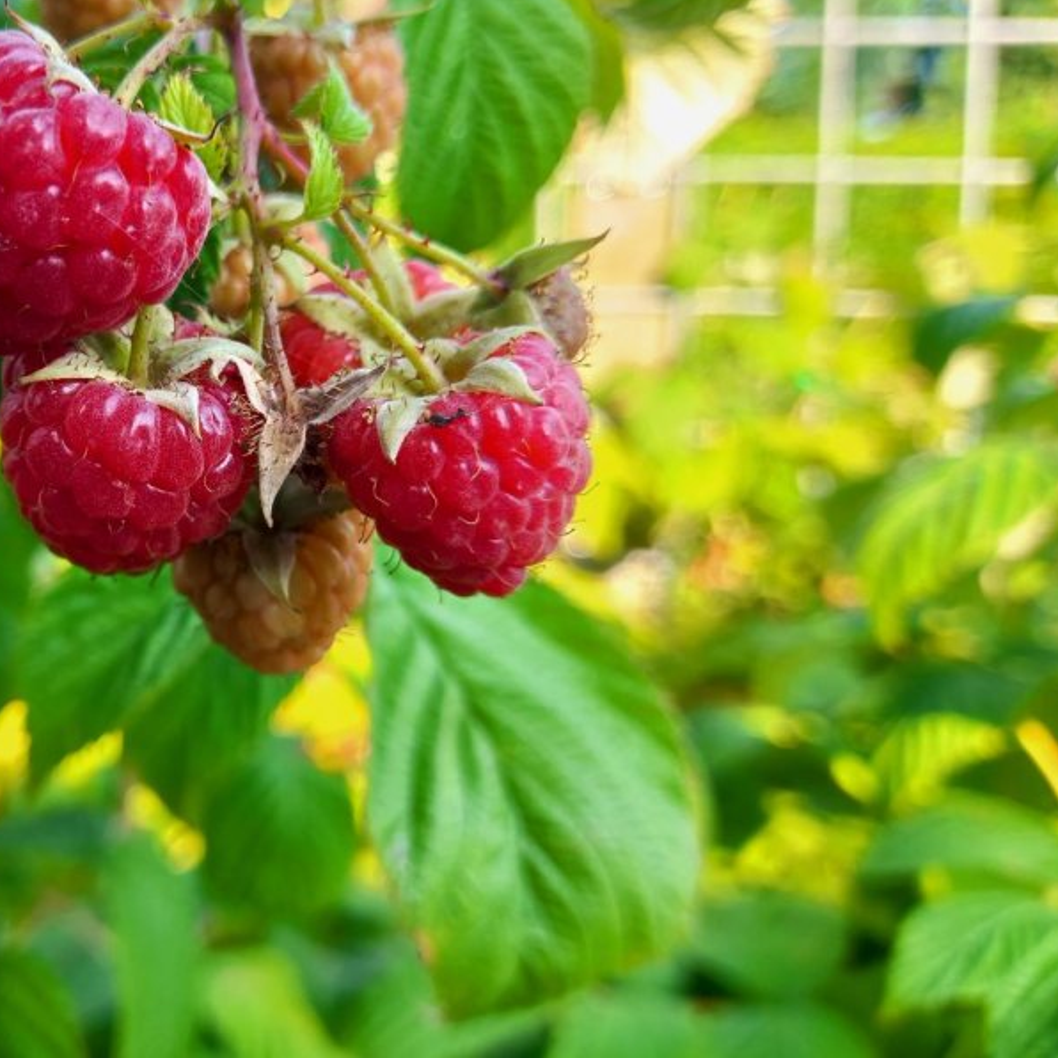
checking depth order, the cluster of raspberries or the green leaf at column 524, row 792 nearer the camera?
cluster of raspberries
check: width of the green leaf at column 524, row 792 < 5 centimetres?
yes
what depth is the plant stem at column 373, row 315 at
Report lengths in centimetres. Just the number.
13.5
